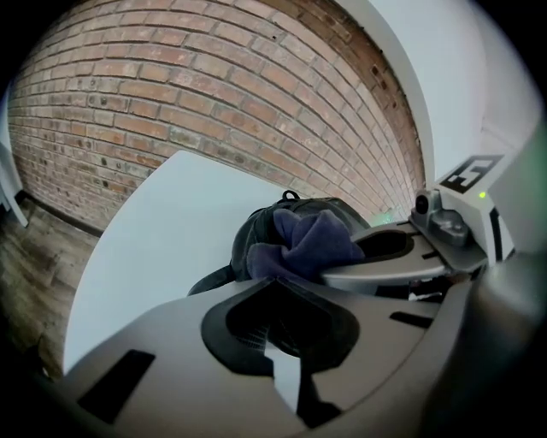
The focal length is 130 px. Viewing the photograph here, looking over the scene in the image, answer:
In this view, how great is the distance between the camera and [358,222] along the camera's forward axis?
0.281m

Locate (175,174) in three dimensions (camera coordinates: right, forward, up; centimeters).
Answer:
(-23.5, 26.3, 10.0)

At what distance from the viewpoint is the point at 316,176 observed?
54.4 centimetres

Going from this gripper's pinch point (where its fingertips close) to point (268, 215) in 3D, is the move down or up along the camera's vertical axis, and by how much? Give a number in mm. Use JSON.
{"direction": "up", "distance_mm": 55}

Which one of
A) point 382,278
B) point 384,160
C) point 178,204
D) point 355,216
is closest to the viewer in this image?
point 382,278

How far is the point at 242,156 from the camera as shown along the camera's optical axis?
0.423m

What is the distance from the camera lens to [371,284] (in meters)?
0.072

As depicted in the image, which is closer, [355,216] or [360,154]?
[355,216]

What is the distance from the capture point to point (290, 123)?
1.233ft

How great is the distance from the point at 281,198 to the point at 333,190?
32.3cm

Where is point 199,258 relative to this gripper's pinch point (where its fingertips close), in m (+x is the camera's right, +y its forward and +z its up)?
(-0.118, 0.065, -0.011)

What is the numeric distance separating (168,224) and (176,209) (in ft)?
0.128

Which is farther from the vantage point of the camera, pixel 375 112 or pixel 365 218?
pixel 365 218

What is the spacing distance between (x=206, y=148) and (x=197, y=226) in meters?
0.307

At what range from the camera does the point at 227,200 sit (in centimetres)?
30.8

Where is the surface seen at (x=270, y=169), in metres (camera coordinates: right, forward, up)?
(-0.008, 0.480, 0.178)

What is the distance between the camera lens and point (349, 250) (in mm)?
102

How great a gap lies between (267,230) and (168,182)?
25.3 cm

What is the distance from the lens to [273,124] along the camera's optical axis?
37.0cm

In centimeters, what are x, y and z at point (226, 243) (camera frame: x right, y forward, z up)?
(-8.2, 22.2, -4.9)

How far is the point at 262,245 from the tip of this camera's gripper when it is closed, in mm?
33

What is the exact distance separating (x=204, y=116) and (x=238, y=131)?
117mm

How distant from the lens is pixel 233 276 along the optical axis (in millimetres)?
137

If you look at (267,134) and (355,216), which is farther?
(267,134)

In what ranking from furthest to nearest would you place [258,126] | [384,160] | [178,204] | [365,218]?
[365,218], [384,160], [258,126], [178,204]

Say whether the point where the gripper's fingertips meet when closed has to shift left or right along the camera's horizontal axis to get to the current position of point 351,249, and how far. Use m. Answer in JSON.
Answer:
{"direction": "right", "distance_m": 0.062}

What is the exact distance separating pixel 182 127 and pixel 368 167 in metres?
0.820
